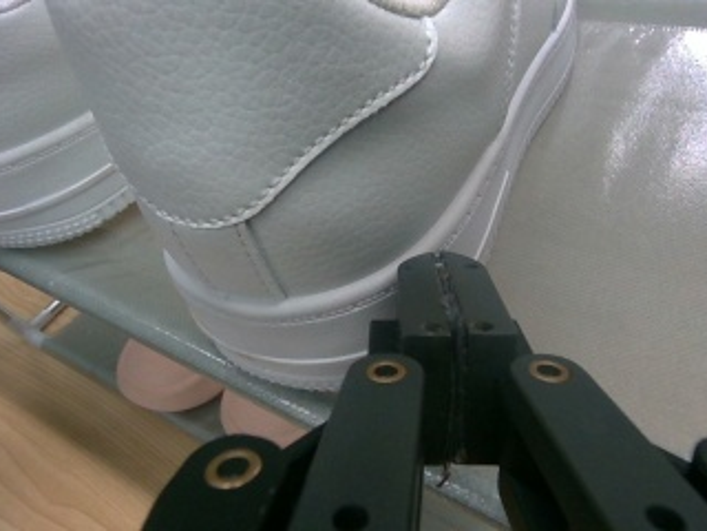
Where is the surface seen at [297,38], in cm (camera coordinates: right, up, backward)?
(-0.8, 3.2, -6.8)

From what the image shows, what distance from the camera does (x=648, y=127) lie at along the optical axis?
180 millimetres

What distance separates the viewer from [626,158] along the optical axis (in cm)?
17.3

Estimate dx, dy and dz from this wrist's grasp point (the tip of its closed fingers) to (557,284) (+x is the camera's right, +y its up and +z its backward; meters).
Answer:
(0.045, 0.000, -0.035)

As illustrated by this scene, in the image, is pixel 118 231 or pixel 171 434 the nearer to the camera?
pixel 118 231

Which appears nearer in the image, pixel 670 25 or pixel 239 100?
pixel 239 100

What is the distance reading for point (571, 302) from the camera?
138mm

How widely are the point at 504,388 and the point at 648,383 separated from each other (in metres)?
0.060

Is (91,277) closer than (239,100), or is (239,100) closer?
(239,100)

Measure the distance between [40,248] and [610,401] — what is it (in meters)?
0.203

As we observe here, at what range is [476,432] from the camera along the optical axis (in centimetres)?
7.6

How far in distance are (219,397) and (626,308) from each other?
0.288 metres

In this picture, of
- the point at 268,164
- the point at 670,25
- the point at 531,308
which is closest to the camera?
the point at 268,164

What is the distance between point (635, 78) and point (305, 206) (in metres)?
0.192

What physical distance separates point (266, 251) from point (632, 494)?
2.49 inches

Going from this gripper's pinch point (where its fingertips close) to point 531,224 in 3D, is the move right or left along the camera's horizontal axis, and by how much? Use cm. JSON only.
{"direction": "right", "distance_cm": 4.4}

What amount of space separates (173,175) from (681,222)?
6.00 inches

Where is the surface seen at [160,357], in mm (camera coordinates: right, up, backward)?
(-134, -64, -348)

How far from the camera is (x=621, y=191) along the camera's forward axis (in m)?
0.164

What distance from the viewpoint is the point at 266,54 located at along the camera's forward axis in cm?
7.3

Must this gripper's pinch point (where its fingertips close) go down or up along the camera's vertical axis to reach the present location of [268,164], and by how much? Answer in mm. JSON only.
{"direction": "up", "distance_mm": 22}

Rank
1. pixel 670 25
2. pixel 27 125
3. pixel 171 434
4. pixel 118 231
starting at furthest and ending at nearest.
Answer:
1. pixel 171 434
2. pixel 670 25
3. pixel 118 231
4. pixel 27 125

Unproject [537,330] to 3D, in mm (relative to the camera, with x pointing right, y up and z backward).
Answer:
(53, -19, -133)

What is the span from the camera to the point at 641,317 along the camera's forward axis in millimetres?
124

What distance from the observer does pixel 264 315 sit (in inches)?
3.73

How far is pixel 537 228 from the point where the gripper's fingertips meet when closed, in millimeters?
73

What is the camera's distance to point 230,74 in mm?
81
